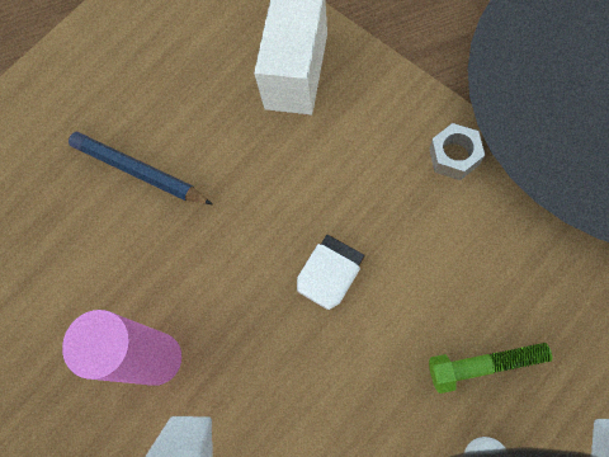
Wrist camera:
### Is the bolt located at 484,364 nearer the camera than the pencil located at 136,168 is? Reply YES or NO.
YES

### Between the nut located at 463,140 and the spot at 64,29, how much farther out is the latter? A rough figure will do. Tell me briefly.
About 5 cm further away.

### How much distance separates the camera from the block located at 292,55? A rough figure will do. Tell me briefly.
Roughly 31 cm.

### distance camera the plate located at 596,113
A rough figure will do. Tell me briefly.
The depth is 32 cm.

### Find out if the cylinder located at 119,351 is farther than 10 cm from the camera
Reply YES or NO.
YES

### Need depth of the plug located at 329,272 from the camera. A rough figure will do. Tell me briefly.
30 cm.

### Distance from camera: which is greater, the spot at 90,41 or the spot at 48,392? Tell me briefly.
I'd go with the spot at 90,41.

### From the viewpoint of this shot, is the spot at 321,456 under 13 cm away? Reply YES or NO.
NO

